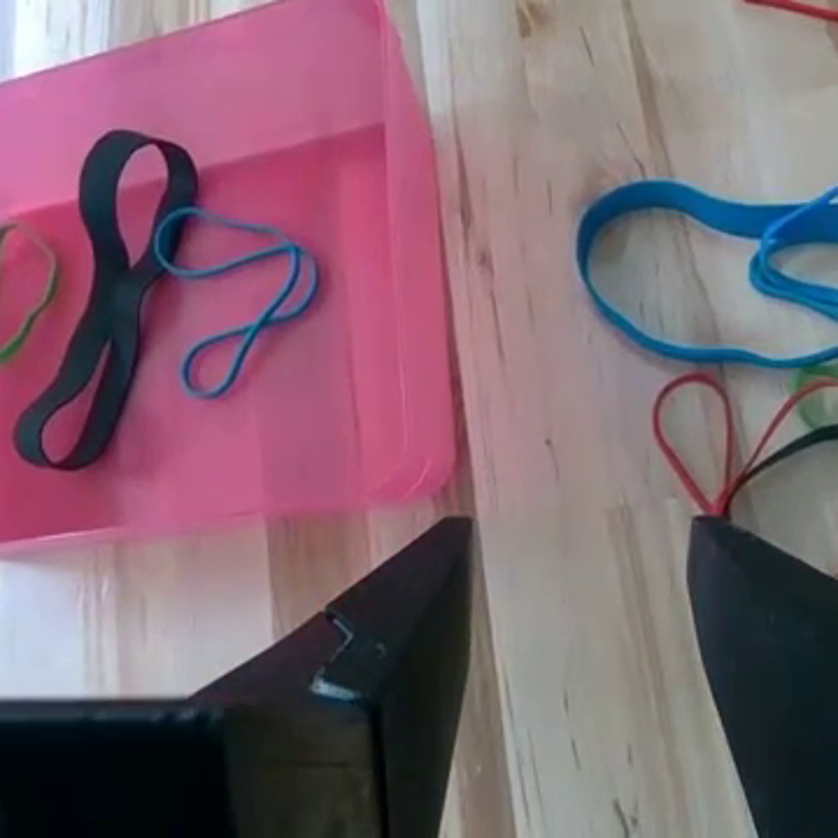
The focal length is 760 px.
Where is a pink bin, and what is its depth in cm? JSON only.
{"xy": [275, 89], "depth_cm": 30.5}
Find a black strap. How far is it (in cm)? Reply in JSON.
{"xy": [105, 336], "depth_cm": 32.9}
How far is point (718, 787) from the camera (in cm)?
24.3
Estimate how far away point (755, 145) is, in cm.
28.7
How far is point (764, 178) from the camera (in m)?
0.283
